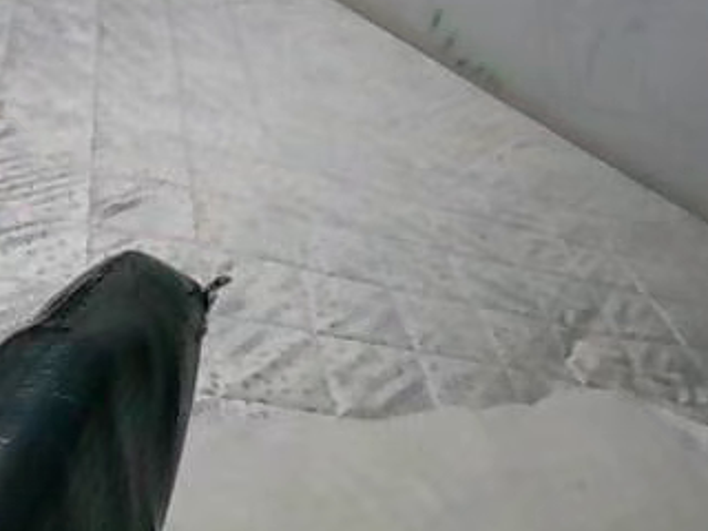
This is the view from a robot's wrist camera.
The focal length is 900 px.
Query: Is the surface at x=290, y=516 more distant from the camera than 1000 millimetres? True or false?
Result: False.
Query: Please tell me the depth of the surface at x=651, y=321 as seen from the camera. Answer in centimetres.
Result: 104.3 centimetres.
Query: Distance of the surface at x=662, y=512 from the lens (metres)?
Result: 0.505 metres.
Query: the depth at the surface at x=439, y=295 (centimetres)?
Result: 92.8 centimetres.
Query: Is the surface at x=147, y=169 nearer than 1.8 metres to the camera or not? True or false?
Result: True.
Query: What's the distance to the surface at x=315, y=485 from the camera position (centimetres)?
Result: 44.3 centimetres.
